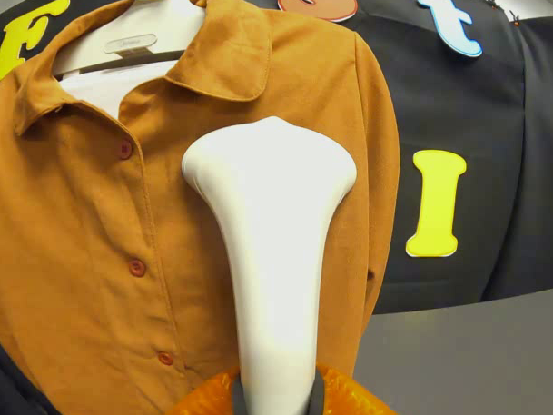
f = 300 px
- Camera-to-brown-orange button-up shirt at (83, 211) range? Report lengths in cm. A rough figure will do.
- 20 cm
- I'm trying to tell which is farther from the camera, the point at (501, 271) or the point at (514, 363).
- the point at (501, 271)
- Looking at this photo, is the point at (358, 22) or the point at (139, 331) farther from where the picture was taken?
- the point at (358, 22)
